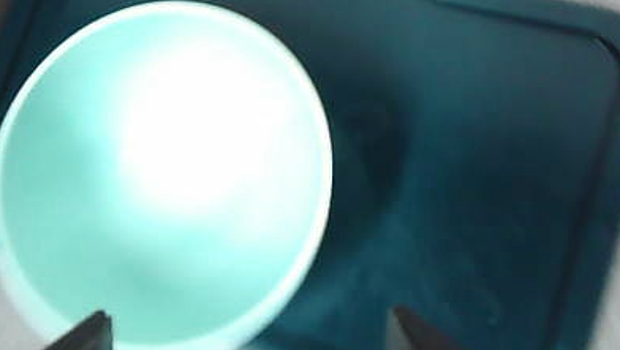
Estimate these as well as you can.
Could you check if the teal bowl located at x=162, y=167 is to the left or right of the dark tray located at x=489, y=108 in this image?
A) left B) right
A
Which vertical direction in the frame gets the teal bowl located at x=162, y=167 over to the dark tray located at x=489, y=108?
A) up B) down
A
